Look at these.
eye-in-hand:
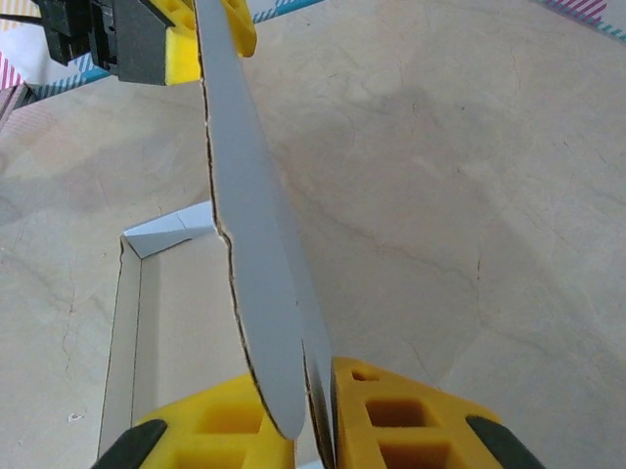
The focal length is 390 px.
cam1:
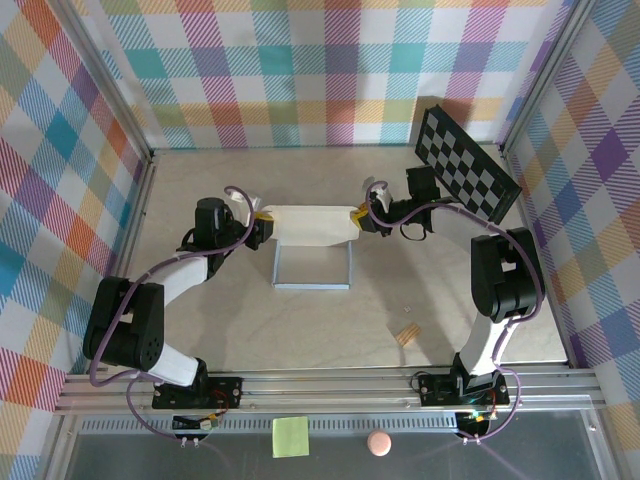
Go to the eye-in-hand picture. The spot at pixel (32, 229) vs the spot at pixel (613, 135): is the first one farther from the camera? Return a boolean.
true
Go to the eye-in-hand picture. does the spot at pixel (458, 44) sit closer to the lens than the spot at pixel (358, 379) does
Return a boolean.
false
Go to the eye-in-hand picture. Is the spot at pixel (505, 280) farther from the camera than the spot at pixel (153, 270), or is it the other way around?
the spot at pixel (153, 270)
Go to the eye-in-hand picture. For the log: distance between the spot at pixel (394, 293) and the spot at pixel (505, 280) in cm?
7.0 cm
